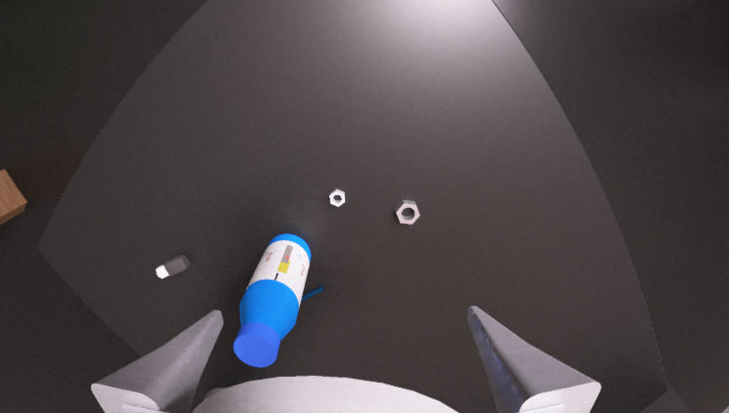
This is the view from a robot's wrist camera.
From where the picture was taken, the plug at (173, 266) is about 13.6 in away.
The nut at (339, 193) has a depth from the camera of 12.9 in.
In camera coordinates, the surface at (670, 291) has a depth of 56.3 in.
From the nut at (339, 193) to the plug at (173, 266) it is 7.6 in.
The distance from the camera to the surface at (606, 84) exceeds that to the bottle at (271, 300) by 33.3 in.
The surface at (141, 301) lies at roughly 14.8 in from the camera.
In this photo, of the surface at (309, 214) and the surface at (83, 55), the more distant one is the surface at (83, 55).
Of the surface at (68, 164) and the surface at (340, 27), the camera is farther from the surface at (68, 164).
